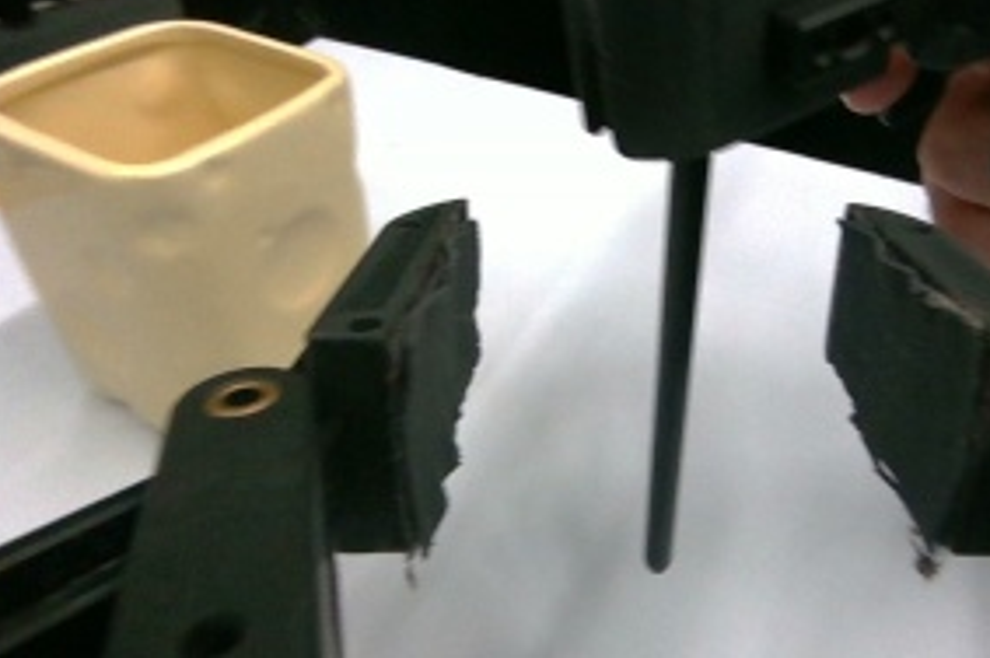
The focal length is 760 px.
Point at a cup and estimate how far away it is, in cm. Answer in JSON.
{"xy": [183, 120], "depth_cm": 26.7}
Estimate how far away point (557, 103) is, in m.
0.463
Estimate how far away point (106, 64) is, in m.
0.239
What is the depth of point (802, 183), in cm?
40.9
